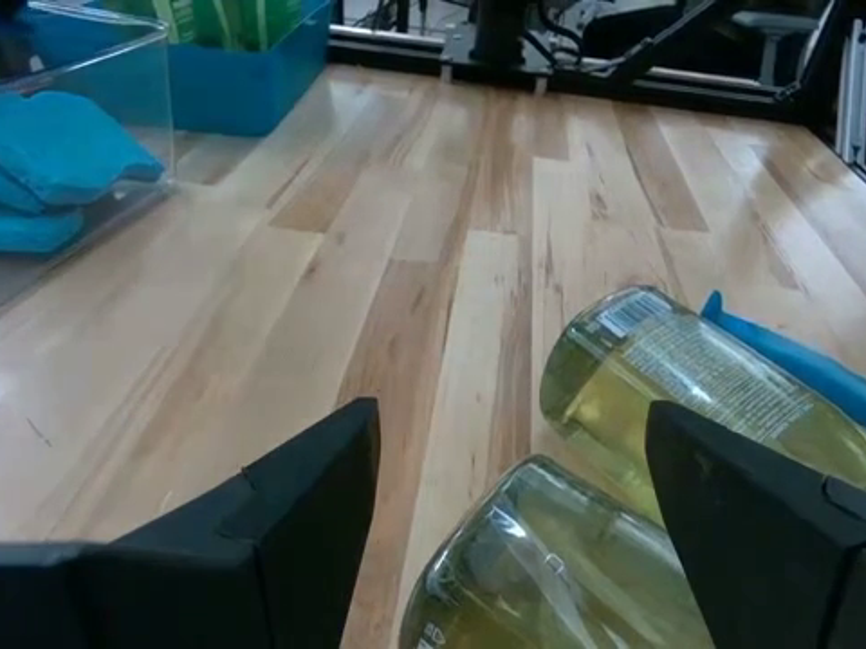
### The distance from the gripper fingertips to the light-blue sponge @ (x=47, y=136) is what?
1. 596 mm
2. 333 mm
2.

### Robot, how far forward along the gripper's pointing direction is the bottle @ (x=641, y=352) from your fingertips?
1. 102 mm
2. 46 mm
1.

### Determine the left-right offset of the bottle @ (x=641, y=352) from the fingertips.
1. 52 mm to the left
2. 52 mm to the right
2.

